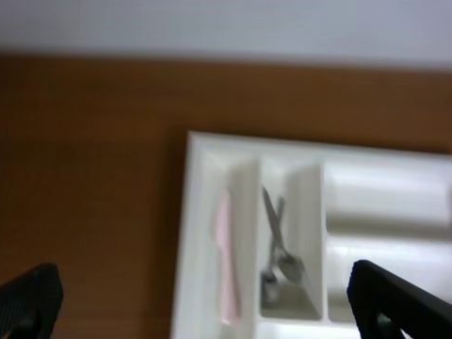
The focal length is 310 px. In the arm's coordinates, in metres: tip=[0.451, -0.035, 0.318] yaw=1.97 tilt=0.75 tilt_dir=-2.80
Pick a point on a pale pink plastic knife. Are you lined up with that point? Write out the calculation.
Pale pink plastic knife: pixel (230, 312)
Going straight down, the gripper lands at: (193, 265)
Error right in the image ≈ 0.049 m
Error up in the image ≈ -0.058 m
Image right, in the arm's axes = (cos(yaw), sin(yaw)) = (cos(1.97), sin(1.97)) = (-0.389, 0.921)
Image up, in the arm's axes = (-sin(yaw), cos(yaw)) = (-0.921, -0.389)
Move = error right * image right + error up * image up = 0.049 * (-0.389, 0.921) + (-0.058) * (-0.921, -0.389) = (0.034, 0.068) m
Target = tip + move = (0.451, -0.035) + (0.034, 0.068) = (0.485, 0.033) m
Distance to move = sqrt(0.034^2 + 0.068^2) = 0.076 m
Lined up (within 0.02 m)? 0.076 >= 0.02, so no
